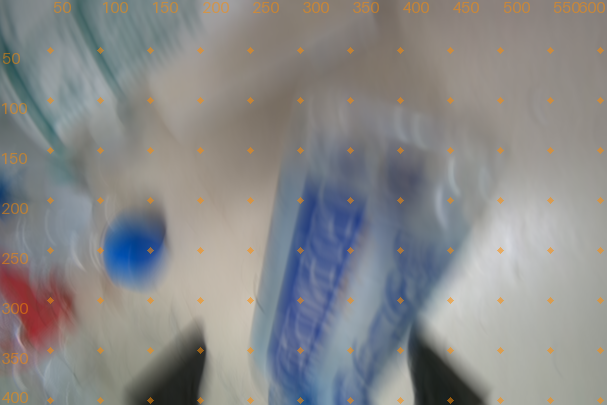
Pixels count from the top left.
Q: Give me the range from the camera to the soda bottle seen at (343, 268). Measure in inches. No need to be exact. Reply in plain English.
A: 3 inches, roughly.
